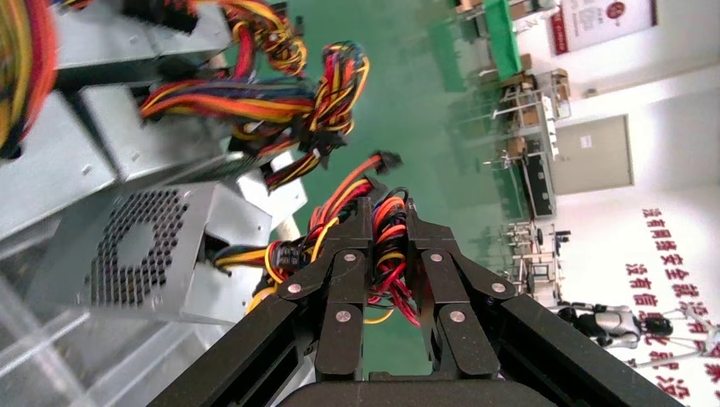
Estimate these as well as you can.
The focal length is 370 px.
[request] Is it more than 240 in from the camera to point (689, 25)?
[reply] No.
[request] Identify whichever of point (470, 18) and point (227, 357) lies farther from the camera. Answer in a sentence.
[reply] It would be point (470, 18).
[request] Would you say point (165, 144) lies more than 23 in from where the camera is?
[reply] No.
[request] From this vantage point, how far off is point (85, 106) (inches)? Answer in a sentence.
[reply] It's about 9.6 in away.
